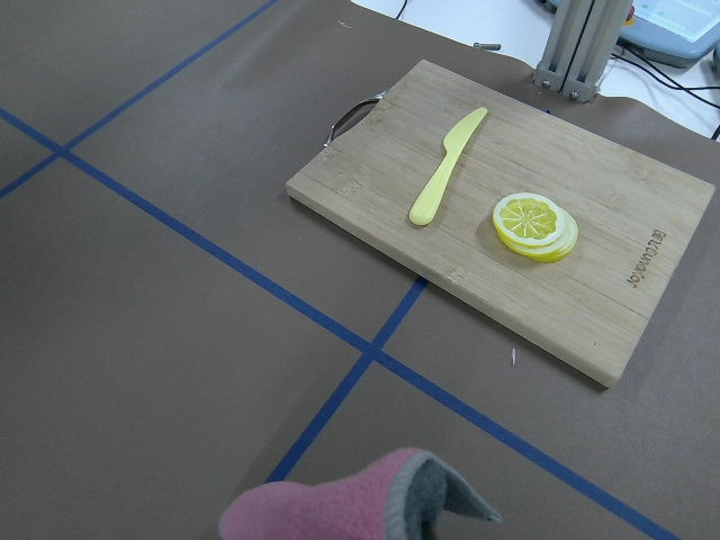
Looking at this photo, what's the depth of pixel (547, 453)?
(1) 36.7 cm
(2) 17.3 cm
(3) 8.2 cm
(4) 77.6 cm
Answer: 1
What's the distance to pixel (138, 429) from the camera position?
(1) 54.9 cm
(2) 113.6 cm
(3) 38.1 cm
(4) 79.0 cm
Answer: 3
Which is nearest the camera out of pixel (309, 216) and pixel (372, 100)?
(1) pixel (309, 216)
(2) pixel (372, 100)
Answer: 1
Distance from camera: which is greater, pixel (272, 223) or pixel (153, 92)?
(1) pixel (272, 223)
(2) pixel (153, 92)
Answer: 2
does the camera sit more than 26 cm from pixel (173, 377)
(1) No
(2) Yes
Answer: 2
